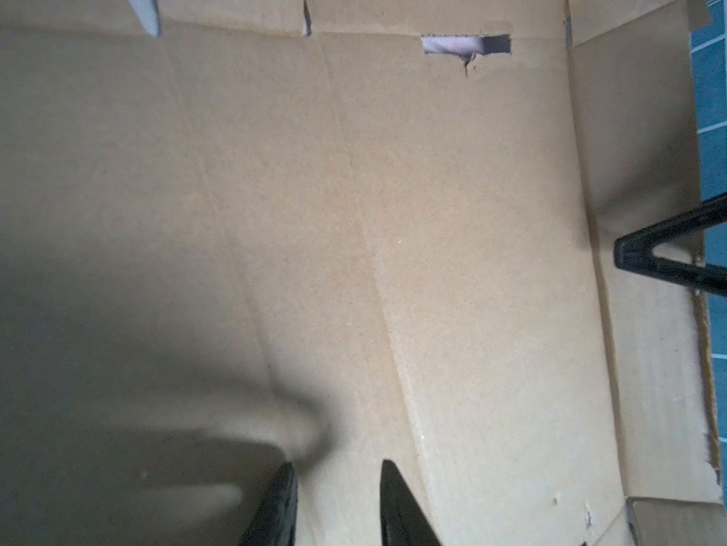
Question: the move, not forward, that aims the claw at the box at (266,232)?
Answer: Left 2.1 centimetres, up 6.1 centimetres.

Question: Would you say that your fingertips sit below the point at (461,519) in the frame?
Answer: No.

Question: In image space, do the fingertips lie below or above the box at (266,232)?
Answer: Below.

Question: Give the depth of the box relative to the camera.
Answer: 9.8 centimetres.

